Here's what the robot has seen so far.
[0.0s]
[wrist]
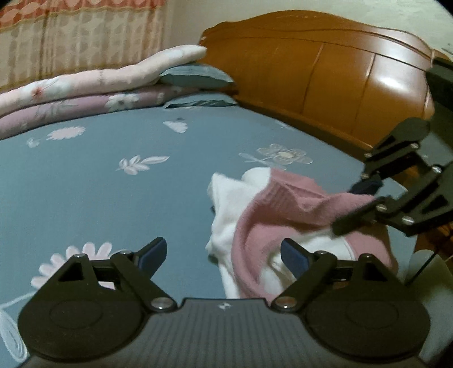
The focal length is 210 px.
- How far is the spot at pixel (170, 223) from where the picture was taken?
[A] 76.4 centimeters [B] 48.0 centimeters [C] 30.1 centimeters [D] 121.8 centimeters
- C
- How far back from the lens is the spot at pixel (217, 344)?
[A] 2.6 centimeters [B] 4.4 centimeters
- B
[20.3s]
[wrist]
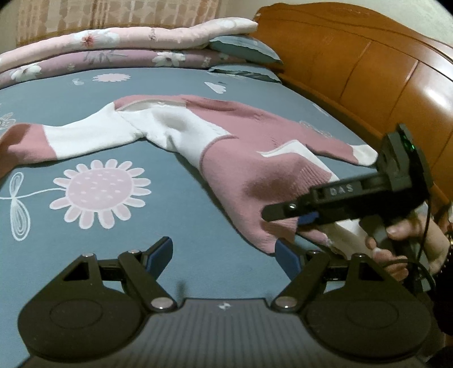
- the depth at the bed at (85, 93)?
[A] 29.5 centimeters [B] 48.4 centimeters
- B
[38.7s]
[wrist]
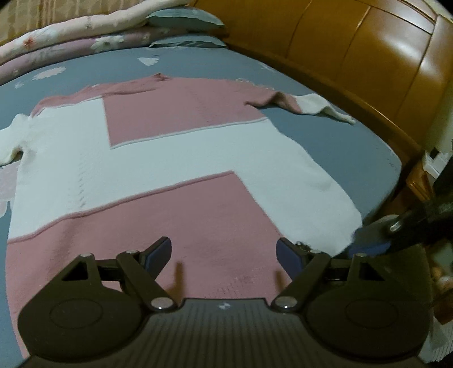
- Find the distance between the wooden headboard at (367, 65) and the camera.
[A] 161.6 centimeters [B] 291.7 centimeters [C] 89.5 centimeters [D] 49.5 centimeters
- D
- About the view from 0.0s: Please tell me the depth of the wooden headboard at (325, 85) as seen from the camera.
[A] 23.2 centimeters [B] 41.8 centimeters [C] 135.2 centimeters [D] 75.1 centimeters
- D
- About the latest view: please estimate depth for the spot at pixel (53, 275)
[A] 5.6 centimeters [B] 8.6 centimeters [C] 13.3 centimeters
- C
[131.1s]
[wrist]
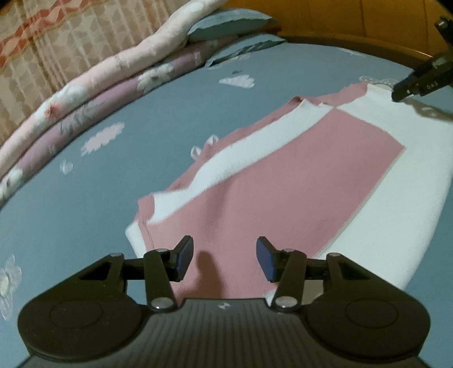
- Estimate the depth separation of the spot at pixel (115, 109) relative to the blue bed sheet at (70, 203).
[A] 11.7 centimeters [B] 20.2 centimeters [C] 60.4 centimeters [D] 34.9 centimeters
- D
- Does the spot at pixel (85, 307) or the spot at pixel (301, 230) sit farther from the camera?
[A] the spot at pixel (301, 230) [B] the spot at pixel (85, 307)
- A
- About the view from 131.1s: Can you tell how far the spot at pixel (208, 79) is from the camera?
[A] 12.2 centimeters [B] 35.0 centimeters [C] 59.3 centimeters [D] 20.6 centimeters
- C
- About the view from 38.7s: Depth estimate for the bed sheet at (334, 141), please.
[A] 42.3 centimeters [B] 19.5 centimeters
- A
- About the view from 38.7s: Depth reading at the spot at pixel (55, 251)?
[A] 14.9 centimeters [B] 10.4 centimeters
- A
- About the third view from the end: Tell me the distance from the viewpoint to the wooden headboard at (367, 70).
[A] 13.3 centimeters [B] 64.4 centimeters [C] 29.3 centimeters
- B
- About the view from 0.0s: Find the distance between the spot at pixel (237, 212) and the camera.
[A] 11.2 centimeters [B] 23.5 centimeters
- B
